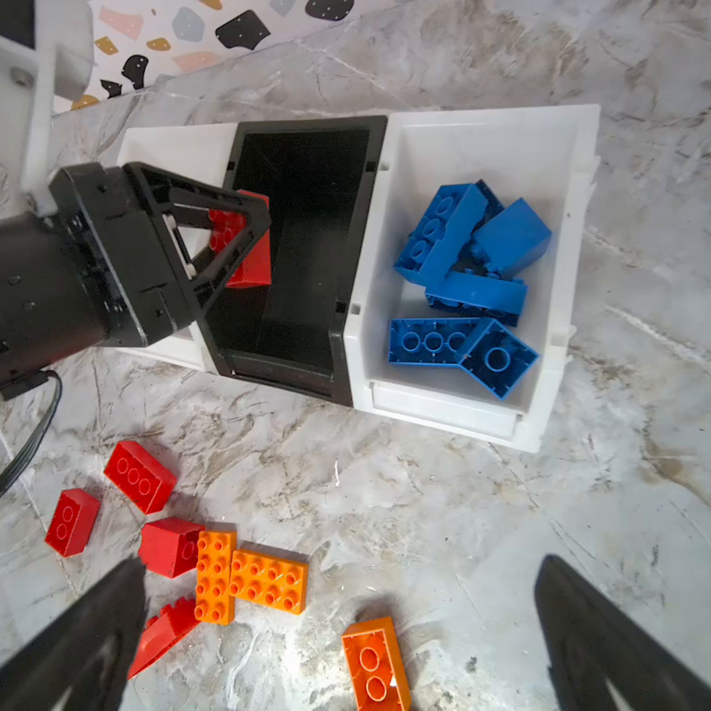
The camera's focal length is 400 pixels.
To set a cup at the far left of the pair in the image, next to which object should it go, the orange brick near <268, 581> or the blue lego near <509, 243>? the orange brick
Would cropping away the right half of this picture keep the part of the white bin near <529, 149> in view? no
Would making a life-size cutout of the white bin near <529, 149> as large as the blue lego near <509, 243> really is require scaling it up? no
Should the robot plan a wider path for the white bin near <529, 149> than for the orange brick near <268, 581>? yes
